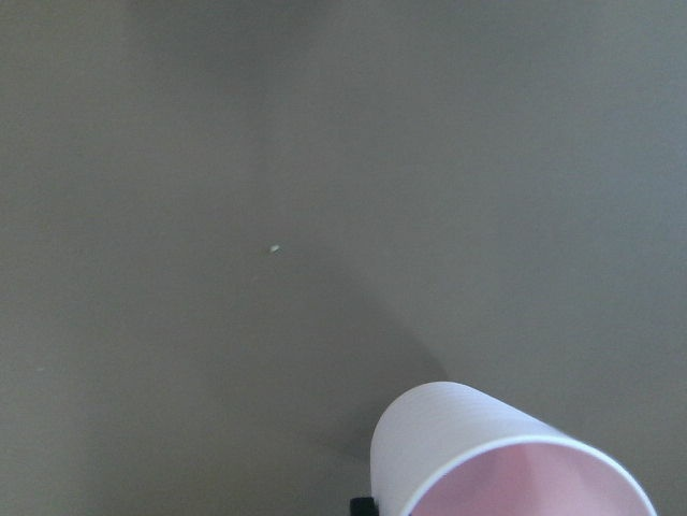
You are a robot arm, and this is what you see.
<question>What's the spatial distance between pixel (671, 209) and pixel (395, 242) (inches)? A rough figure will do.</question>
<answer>5 inches</answer>
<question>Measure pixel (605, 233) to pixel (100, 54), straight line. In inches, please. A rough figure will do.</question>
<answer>9 inches</answer>
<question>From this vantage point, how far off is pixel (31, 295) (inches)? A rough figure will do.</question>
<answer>8 inches</answer>
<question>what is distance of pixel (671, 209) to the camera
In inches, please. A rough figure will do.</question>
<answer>9 inches</answer>
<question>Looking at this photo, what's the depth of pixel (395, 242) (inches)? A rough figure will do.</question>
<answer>8 inches</answer>
